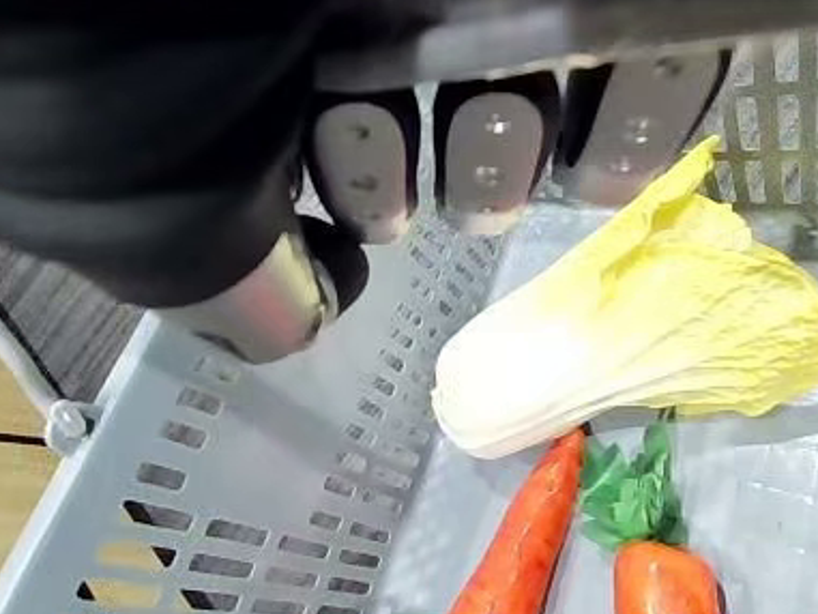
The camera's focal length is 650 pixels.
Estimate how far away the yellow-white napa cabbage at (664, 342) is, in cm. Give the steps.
Physical span ≈ 13.6 cm
Edges: (528, 447), (780, 253)
Apparent span = sqrt((780 - 528)^2 + (447 - 253)^2) = 318 px
Depth = focal length * physical span / apparent span = 650 * 13.6 / 318 = 27.8 cm
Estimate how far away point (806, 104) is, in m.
0.252
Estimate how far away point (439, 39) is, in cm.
6.8
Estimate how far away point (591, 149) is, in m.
0.094
